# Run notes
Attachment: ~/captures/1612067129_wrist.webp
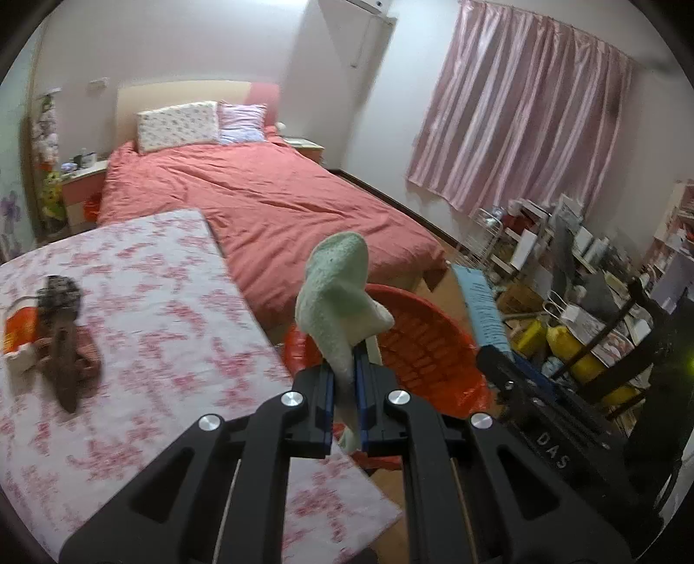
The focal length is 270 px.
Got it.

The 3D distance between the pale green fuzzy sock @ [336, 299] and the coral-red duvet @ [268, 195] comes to 123.4 cm.
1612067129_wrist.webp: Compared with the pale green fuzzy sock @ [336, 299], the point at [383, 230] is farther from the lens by 105.5 cm.
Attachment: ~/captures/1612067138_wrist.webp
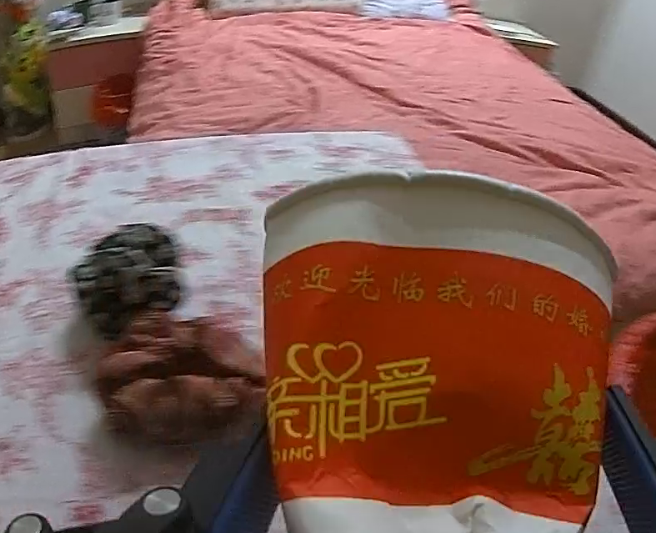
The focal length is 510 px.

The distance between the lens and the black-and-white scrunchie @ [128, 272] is 27.6 cm.
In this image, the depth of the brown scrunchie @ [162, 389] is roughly 23.8 cm.
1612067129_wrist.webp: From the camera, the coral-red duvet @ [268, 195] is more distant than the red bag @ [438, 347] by 78.7 cm.
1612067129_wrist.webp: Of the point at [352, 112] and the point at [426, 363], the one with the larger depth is the point at [352, 112].
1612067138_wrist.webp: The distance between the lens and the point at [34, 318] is 30.8 cm.
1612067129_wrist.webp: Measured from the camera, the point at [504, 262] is 179.3 cm away.
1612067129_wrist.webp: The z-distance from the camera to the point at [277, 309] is 71.9 cm.
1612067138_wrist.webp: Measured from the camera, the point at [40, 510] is 21.1 cm away.
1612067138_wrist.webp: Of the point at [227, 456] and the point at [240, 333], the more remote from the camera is the point at [240, 333].
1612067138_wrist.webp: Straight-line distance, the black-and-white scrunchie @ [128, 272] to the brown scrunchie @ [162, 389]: 7.4 cm.
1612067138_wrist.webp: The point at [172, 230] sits 38.9 cm from the camera.
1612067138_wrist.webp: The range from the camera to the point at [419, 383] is 8.7 cm.
